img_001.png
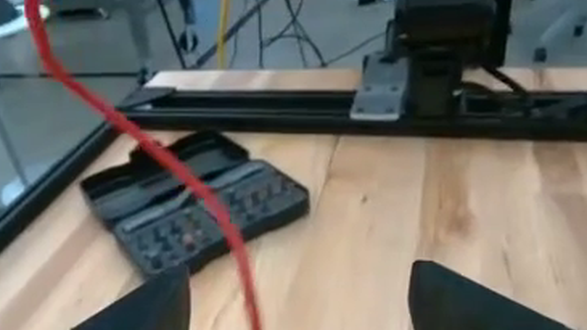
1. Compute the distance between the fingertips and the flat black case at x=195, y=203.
I estimate 0.361 meters.
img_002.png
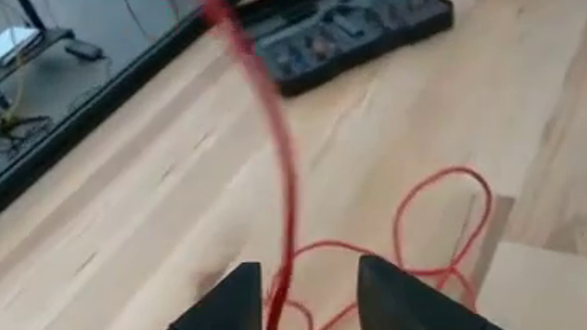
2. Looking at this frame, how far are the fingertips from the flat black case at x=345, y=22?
The flat black case at x=345, y=22 is 0.379 meters away.
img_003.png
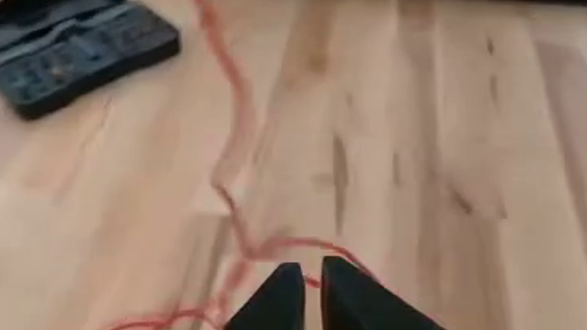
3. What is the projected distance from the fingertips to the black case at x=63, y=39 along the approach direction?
Around 0.386 meters forward.
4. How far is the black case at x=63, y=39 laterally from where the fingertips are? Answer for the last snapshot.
It's 0.187 meters to the left.
